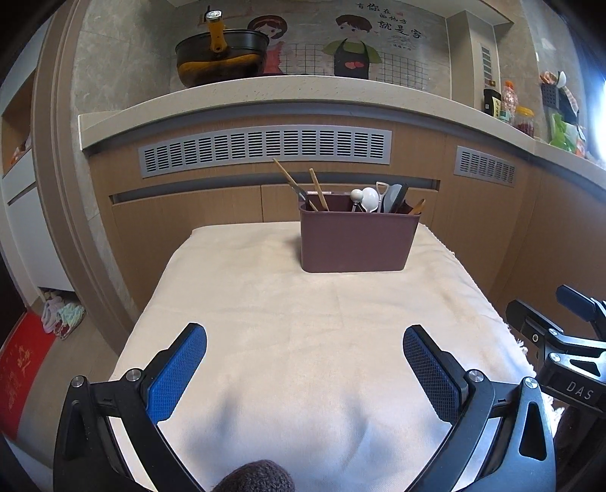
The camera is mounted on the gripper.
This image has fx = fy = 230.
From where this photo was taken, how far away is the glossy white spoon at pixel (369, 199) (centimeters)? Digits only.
36.9
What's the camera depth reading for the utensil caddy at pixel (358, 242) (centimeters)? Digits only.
33.9
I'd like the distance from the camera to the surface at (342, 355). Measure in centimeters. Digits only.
23.8
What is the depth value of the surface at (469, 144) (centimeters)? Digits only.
44.1
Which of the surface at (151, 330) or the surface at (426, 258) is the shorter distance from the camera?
surface at (151, 330)
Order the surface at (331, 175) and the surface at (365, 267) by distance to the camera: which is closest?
surface at (365, 267)
